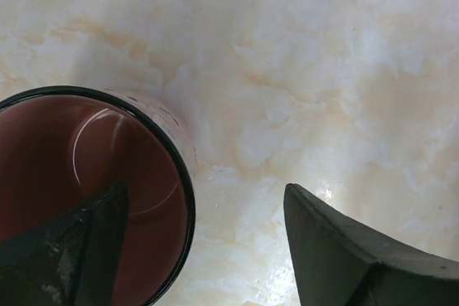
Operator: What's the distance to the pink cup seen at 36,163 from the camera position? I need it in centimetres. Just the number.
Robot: 17.8
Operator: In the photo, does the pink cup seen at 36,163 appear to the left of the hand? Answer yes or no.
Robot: Yes
